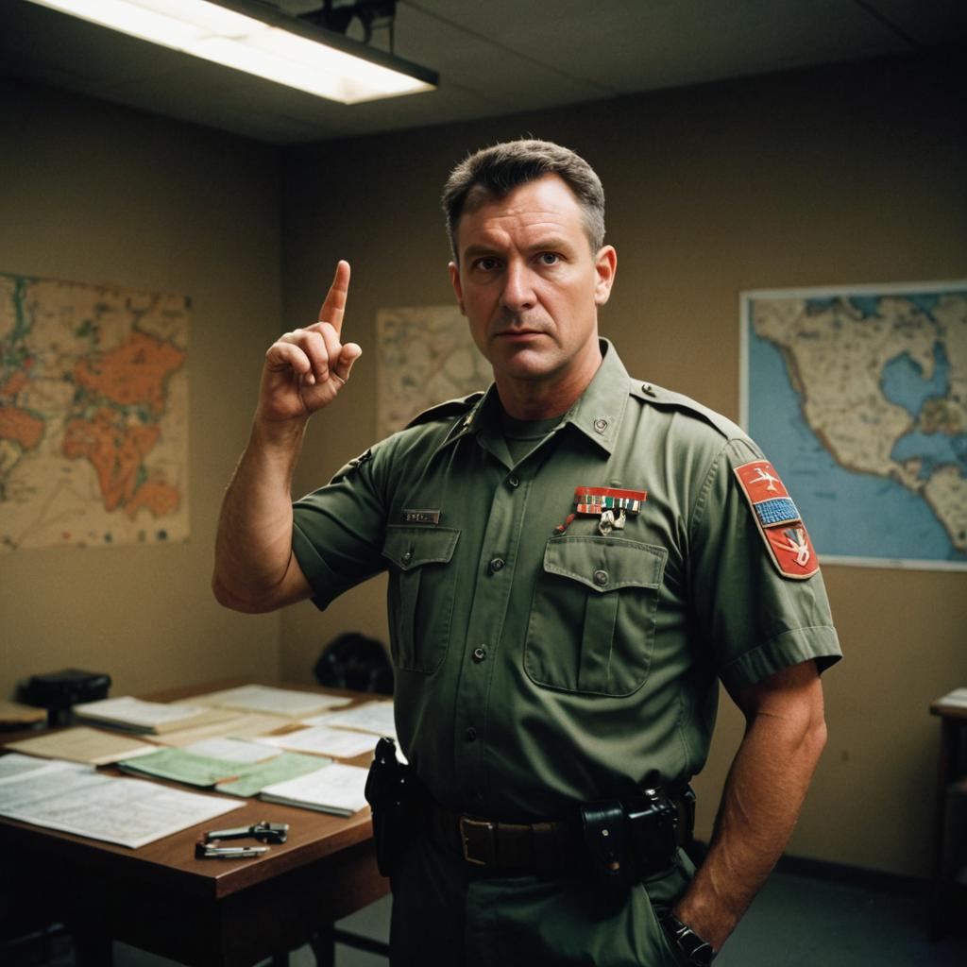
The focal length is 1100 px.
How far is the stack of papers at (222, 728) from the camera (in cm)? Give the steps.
Endpoints: (151, 737), (293, 721)
True size ≈ 38.4 cm
Size in the image = √((293 − 151)² + (737 − 721)²) = 143 px
Distance from the camera = focal length × true size ÷ size in the image = 1100 × 38.4 ÷ 143 = 295.4 cm
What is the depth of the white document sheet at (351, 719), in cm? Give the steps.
Endpoints: (308, 719), (394, 719)
True size ≈ 24.3 cm
Size in the image = 394 − 308 = 86 px
Distance from the camera = focal length × true size ÷ size in the image = 1100 × 24.3 ÷ 86 = 310.8 cm
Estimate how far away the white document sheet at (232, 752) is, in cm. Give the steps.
Endpoints: (184, 746), (278, 755)
True size ≈ 23.3 cm
Size in the image = √((278 − 184)² + (755 − 746)²) = 94 px
Distance from the camera = focal length × true size ÷ size in the image = 1100 × 23.3 ÷ 94 = 272.7 cm
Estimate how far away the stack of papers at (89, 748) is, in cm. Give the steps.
Endpoints: (6, 745), (156, 747)
True size ≈ 37.5 cm
Size in the image = √((156 − 6)² + (747 − 745)²) = 150 px
Distance from the camera = focal length × true size ÷ size in the image = 1100 × 37.5 ÷ 150 = 275.0 cm
